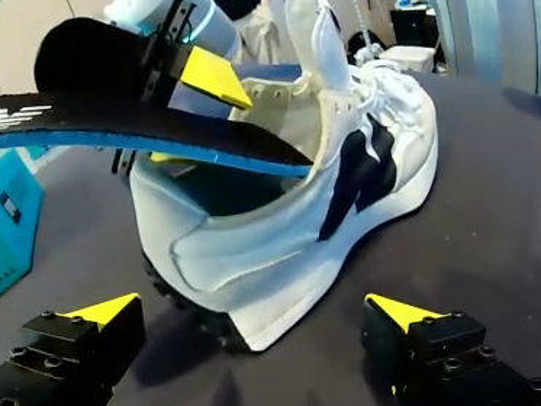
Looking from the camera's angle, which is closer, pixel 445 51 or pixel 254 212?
pixel 254 212

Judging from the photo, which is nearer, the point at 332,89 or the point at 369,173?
the point at 332,89

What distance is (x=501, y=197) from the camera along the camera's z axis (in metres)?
0.196

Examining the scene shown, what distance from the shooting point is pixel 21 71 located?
1522 millimetres

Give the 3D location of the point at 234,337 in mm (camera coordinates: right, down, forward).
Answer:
(-21, 82, 174)

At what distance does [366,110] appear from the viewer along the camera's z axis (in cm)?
19.0

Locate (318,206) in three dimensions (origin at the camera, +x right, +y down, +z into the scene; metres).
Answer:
(0.026, 0.002, 0.165)

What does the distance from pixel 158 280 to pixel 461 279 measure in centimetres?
18.5

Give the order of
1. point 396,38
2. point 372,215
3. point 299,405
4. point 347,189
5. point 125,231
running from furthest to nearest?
1. point 396,38
2. point 125,231
3. point 372,215
4. point 347,189
5. point 299,405

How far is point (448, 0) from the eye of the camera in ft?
1.721

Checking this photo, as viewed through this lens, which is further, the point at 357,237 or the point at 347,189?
the point at 357,237

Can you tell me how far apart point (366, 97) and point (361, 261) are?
0.366ft

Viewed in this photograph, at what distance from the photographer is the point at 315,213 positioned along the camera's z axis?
0.166m

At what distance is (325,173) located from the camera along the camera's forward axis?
16.2 cm

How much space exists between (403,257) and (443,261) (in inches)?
1.12

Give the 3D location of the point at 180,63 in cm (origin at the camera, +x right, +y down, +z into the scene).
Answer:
(-5.3, -8.2, 16.2)

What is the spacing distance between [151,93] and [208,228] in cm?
11.1

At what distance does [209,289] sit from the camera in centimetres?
15.3

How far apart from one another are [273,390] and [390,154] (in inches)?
6.73

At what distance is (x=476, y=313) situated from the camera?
0.144 metres

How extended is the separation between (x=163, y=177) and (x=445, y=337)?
13.0 cm

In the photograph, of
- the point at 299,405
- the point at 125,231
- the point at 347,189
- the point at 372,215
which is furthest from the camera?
the point at 125,231

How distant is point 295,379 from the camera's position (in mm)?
156
